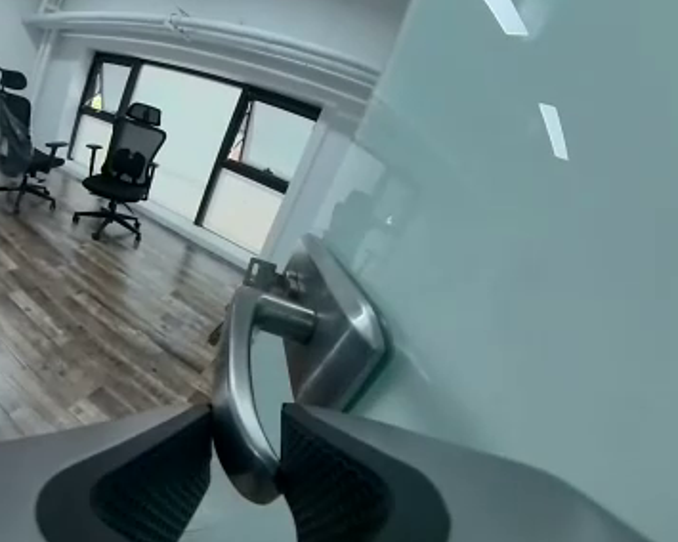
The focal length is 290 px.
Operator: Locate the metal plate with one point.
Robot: (x=354, y=323)
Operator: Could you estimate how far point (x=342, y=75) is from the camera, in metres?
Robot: Approximately 1.96 m.
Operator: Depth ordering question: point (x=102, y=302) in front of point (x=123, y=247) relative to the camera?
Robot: Yes.
